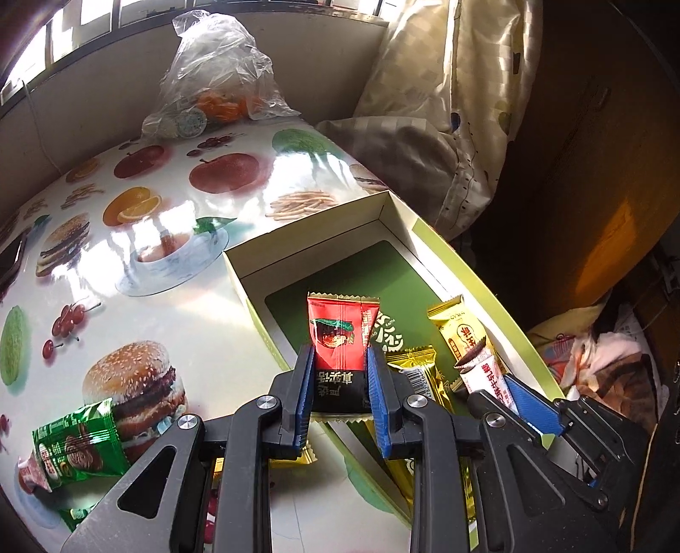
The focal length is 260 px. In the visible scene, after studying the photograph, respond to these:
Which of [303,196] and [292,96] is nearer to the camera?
[303,196]

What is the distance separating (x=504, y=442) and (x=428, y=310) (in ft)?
0.448

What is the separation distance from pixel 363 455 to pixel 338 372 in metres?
0.064

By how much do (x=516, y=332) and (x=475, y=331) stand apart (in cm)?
3.6

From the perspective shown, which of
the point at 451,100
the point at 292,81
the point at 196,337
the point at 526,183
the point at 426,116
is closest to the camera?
the point at 196,337

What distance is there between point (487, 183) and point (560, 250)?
38.5 centimetres

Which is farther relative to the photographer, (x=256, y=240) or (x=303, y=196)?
(x=303, y=196)

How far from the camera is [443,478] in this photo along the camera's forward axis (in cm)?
4.7

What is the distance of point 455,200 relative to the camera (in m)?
0.493

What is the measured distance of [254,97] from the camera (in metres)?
0.266

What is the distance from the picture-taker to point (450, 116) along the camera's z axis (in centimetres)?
39.3

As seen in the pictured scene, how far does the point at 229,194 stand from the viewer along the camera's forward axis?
0.233 m

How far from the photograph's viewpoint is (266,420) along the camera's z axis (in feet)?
0.236

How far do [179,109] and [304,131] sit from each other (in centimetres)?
19.2

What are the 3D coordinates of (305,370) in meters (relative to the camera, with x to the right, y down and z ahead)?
(-0.013, 0.033, 0.098)

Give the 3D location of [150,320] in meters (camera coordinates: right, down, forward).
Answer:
(-0.136, 0.025, 0.152)

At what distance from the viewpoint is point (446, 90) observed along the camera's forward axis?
0.384 m

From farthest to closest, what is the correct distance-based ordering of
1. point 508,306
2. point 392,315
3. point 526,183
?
point 508,306 > point 526,183 > point 392,315

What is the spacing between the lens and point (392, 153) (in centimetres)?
47.6

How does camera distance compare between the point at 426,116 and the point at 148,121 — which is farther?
the point at 426,116

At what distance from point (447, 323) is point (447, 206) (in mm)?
402

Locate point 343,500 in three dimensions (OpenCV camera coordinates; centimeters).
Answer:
(0.3, 12.7, 11.6)

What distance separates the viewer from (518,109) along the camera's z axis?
353 mm
